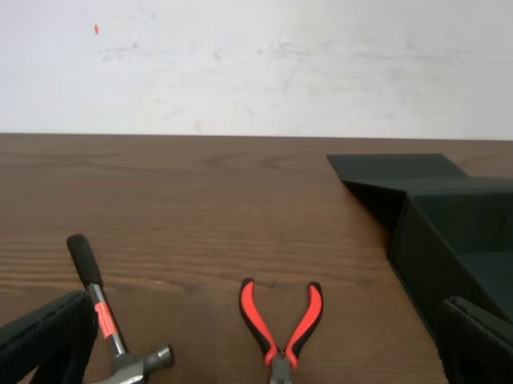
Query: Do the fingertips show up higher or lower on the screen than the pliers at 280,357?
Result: higher
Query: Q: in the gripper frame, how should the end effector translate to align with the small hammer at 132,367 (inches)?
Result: left 4, then down 6
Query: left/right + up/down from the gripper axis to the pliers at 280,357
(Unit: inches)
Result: right 0, then down 6
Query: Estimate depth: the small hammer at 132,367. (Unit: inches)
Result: 9
